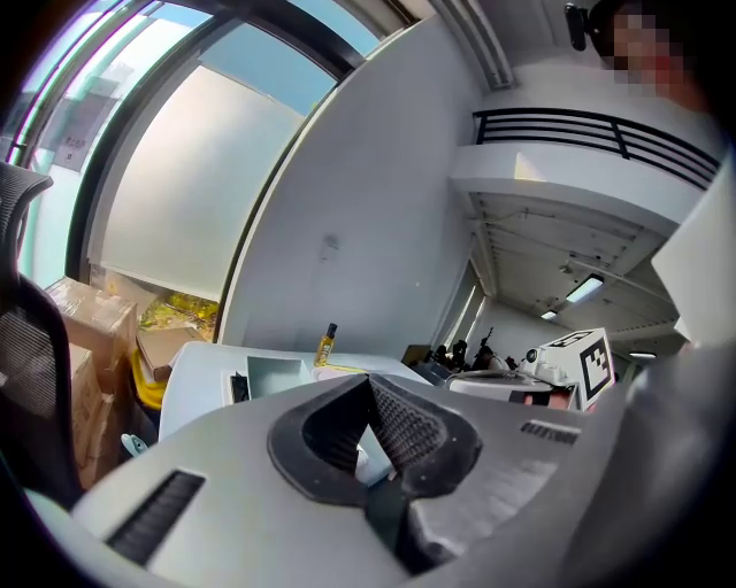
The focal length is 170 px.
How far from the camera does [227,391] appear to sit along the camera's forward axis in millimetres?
329

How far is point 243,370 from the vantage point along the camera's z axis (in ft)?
1.612

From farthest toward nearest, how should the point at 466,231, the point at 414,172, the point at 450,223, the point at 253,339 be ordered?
the point at 466,231, the point at 450,223, the point at 414,172, the point at 253,339

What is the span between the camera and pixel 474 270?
3.272m

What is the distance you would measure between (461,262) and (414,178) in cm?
142.0

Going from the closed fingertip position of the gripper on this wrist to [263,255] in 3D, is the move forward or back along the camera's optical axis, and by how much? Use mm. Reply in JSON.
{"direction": "forward", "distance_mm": 576}

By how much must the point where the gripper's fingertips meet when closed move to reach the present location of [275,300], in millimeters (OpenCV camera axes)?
(-451, -19, 662)

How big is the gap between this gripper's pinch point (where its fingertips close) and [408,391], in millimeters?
28

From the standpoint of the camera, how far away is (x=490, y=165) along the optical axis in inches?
45.47

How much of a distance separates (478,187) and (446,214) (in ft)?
1.347

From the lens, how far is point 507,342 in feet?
11.824

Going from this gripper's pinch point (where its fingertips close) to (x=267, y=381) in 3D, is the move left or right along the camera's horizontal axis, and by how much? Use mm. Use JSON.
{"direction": "left", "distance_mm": 262}

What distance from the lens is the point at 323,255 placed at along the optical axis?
87.6 cm

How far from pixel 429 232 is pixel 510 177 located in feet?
2.815

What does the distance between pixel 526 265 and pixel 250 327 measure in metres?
3.866

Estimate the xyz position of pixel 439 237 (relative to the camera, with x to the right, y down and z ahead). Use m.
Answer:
(0.706, -0.552, 1.590)

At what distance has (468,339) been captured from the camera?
4.225m

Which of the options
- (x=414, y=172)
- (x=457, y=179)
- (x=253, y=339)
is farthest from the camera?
(x=457, y=179)

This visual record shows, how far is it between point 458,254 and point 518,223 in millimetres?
962

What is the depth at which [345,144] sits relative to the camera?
0.751 metres

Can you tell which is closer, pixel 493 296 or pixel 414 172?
pixel 414 172

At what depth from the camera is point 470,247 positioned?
2.232 m

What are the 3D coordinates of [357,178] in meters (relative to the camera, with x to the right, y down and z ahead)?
(-0.061, -0.638, 0.860)

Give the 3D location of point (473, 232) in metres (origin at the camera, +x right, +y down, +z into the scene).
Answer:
(1.507, -0.872, 2.194)

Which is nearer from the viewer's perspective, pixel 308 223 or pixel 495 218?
pixel 308 223

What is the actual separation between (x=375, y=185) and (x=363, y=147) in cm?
23.3

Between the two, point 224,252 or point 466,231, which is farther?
point 466,231
